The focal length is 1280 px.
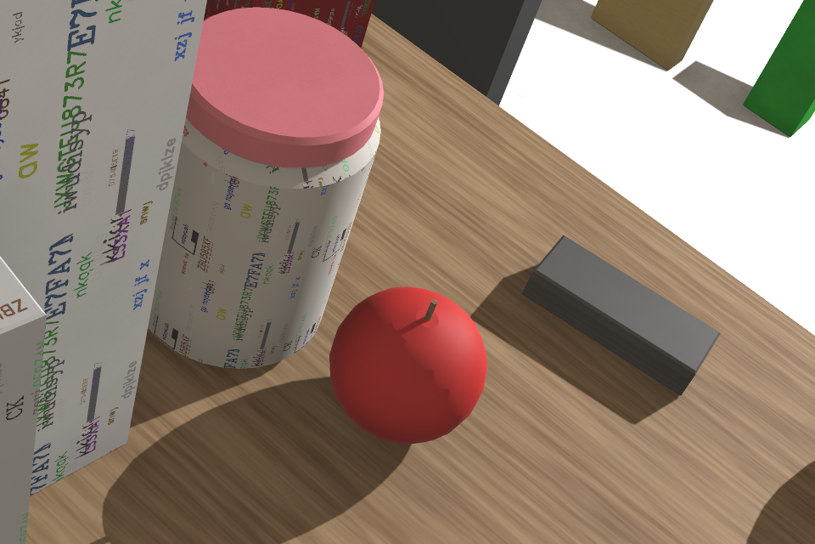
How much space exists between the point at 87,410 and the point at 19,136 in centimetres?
15.2

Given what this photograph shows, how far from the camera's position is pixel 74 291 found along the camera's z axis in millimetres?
403

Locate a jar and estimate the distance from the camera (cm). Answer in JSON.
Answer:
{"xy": [264, 186], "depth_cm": 45.7}

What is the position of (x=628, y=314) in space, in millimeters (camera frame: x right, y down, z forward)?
(103, 20, 598)

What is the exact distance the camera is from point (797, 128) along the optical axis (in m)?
2.13

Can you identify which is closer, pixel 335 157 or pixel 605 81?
pixel 335 157

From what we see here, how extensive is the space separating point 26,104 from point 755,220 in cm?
174.9

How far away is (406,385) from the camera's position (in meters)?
0.49

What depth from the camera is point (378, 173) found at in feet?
2.12

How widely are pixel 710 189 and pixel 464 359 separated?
5.100ft

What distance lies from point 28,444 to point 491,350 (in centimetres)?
27.3

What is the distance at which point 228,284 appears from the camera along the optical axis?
495 mm

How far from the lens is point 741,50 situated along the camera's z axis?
2.28 meters

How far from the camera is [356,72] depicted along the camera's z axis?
18.95 inches

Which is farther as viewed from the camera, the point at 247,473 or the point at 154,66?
the point at 247,473

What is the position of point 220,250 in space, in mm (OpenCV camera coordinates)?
(-70, -8, 483)

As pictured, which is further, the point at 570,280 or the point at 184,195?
the point at 570,280

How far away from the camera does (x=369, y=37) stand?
721mm
